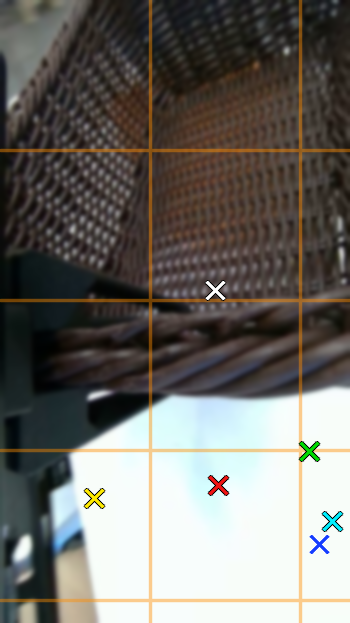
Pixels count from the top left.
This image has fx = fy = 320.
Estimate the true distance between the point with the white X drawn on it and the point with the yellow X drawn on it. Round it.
Roughly 0.24 m.
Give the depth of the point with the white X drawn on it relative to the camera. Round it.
Roughly 0.20 m.
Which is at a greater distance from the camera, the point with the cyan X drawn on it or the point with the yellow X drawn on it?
The point with the yellow X drawn on it.
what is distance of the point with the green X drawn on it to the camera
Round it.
Roughly 0.28 m.
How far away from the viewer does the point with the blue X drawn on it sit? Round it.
Roughly 0.25 m.
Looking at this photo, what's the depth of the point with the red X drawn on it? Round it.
Roughly 0.28 m.
